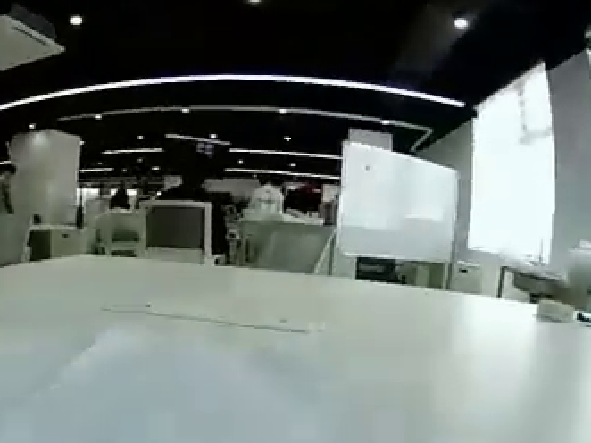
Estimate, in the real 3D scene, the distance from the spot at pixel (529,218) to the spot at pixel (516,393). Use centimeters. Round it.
202 cm
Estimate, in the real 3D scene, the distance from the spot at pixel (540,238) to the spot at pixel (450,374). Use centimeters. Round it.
205 cm
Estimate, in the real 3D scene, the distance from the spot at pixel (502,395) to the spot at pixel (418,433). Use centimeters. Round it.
10 cm
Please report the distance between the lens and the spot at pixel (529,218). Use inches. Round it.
75 in
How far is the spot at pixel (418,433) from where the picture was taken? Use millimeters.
239 mm
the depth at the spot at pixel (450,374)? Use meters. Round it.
0.34 m
